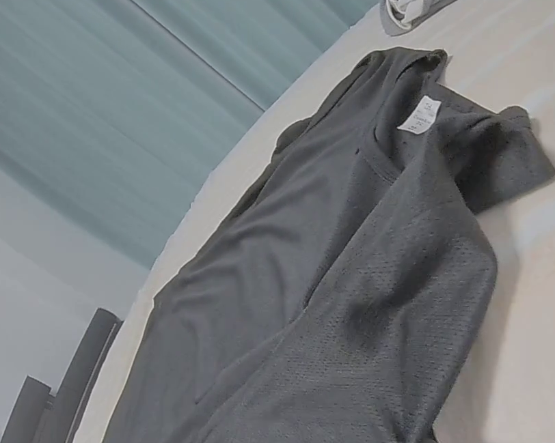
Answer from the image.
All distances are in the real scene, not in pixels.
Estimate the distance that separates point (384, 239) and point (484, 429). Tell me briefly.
I'd say 72 millimetres.
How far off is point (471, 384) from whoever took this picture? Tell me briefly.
Close to 87 millimetres.
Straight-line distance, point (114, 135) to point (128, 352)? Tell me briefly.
Looks like 1741 millimetres.
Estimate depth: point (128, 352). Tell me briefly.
The depth is 723 millimetres.
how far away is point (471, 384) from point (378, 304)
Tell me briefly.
Looks like 42 millimetres.
